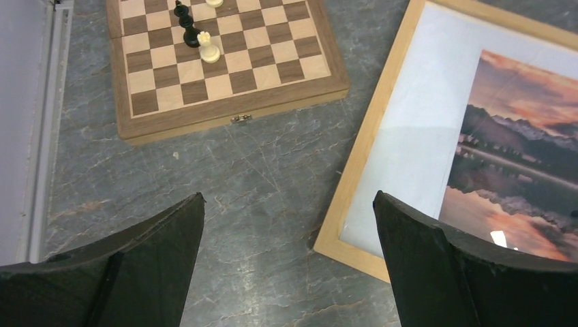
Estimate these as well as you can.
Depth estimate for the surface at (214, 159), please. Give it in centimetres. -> Around 36.6 cm
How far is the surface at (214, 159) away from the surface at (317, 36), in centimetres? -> Around 21.0 cm
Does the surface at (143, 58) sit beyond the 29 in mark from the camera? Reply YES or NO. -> NO
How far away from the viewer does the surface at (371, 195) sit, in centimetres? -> Around 35.6 cm
